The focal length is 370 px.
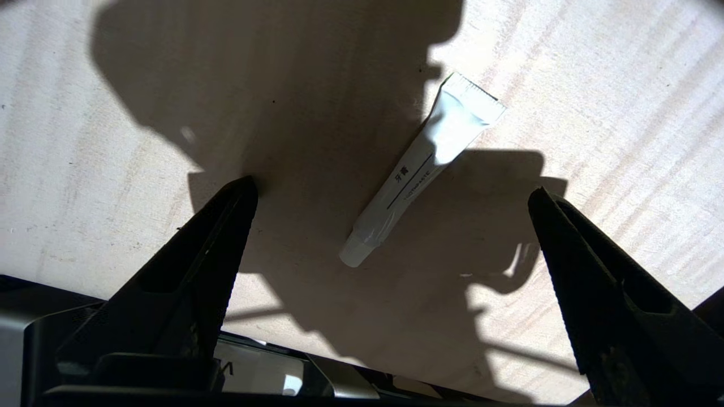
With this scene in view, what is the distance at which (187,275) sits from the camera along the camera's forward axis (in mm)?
76

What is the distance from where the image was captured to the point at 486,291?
149 mm

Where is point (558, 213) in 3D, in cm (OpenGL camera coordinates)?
(5.3, -0.3, -10.0)

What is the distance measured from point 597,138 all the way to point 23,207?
191 mm

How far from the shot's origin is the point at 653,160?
0.118 metres

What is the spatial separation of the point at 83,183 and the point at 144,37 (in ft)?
0.186

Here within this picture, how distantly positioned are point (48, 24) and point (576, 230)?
144 millimetres

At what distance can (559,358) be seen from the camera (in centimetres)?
17.4

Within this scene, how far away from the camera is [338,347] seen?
6.66 inches

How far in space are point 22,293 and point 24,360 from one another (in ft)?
0.187

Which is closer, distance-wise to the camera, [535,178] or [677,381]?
[677,381]

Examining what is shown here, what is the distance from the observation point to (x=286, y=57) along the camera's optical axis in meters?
0.099

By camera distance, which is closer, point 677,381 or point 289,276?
point 677,381

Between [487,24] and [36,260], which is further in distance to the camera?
[36,260]

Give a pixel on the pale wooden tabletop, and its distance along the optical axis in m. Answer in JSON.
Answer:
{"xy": [85, 169], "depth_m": 0.118}

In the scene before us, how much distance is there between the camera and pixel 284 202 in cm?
12.5

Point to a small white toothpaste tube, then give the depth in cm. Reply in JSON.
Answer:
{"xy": [418, 169], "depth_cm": 11.5}

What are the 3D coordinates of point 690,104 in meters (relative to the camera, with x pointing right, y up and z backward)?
(0.098, 0.029, -0.108)

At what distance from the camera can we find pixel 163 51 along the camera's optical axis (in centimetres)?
9.8
